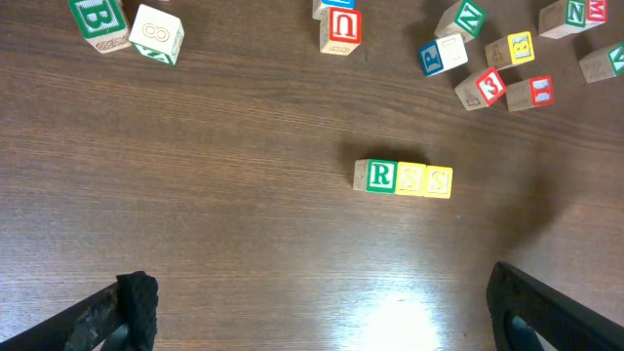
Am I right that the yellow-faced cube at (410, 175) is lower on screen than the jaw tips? no
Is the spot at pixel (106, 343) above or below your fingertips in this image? below
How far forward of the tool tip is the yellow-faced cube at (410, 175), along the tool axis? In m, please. 0.199
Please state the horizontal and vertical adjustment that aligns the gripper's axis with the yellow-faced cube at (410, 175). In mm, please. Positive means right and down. (94, 59)
